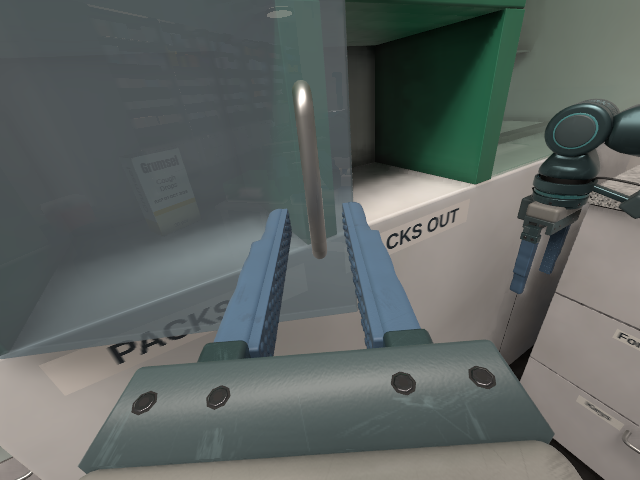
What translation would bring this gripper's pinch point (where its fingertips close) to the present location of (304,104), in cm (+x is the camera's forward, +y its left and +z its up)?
(-3.0, 0.6, 5.4)

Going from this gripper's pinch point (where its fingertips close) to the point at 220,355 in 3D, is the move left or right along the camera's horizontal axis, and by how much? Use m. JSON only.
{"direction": "left", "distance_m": 0.024}

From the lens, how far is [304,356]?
0.202ft

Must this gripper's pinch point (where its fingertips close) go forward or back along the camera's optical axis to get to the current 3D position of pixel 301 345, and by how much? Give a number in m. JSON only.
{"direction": "forward", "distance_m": 0.291}

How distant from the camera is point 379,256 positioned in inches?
4.32

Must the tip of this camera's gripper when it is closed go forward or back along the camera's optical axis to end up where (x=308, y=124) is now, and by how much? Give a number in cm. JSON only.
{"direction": "back", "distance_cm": 2.6}

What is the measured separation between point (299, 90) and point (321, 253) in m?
0.094

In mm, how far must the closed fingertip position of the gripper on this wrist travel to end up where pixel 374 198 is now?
377

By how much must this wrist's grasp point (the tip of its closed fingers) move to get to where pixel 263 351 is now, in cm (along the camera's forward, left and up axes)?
(-8.7, 1.4, -4.6)

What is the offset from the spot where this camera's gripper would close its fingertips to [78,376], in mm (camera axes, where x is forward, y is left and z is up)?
(131, 260, -162)

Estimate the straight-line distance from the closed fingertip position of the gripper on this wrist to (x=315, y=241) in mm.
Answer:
16

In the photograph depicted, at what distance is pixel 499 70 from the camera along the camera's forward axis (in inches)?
17.70

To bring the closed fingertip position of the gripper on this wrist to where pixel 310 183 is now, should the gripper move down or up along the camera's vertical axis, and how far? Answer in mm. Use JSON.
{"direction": "up", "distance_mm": 19}

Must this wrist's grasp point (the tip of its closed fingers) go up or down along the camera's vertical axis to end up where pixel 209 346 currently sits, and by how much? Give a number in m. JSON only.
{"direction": "down", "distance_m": 0.043}

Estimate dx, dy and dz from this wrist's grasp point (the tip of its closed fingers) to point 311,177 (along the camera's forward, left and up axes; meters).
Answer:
(-0.014, 0.003, 0.022)

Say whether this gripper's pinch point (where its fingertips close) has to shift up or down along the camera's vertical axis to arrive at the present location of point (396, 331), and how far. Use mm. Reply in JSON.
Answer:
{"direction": "down", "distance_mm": 38}

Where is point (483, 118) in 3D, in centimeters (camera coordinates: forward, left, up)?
(48.4, -28.8, 21.4)

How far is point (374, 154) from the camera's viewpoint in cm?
76.1
